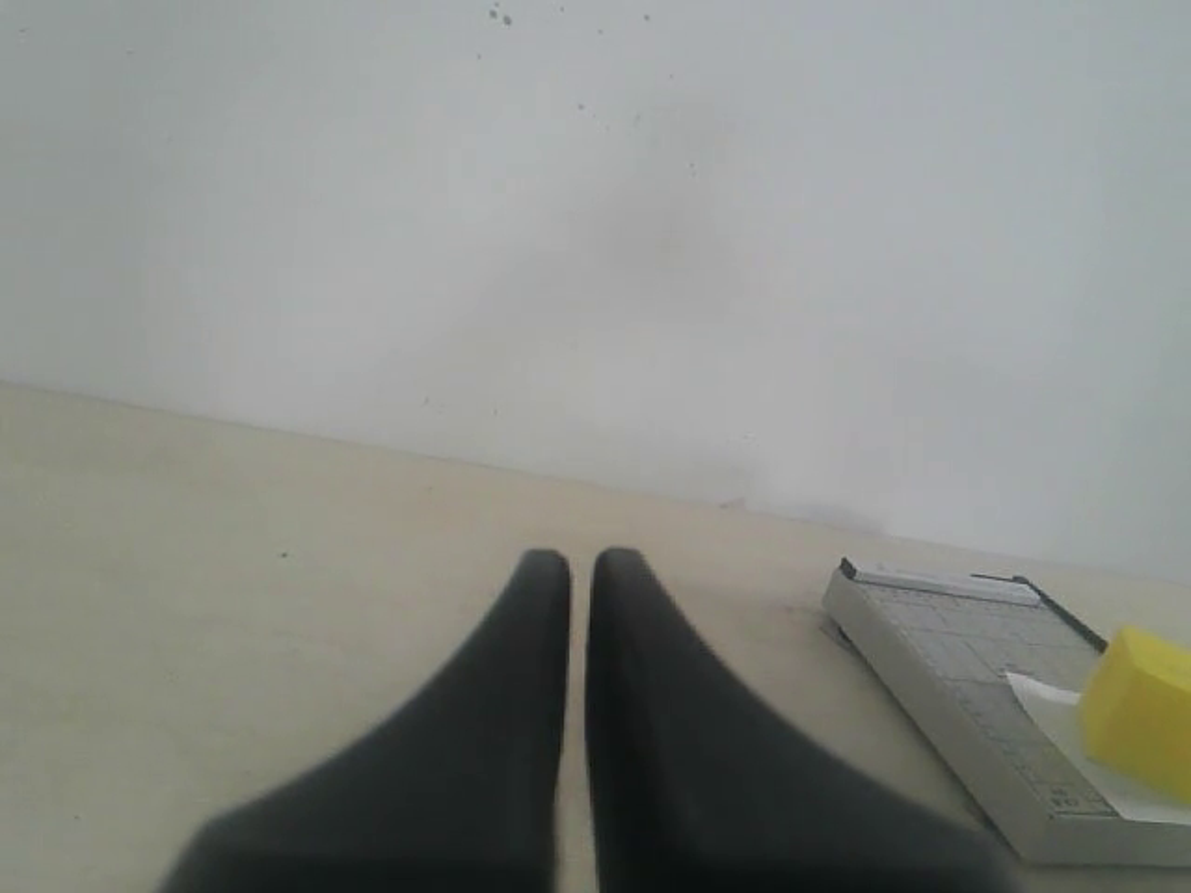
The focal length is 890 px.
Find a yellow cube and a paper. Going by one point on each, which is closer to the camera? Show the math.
Yellow cube: pixel (1136, 706), depth ~ 48.7 cm
Paper: pixel (1052, 707), depth ~ 54.2 cm
Depths: 48.7 < 54.2
Closer to the camera: yellow cube
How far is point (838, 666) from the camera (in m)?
0.586
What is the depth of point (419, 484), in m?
0.655
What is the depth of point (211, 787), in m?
0.369
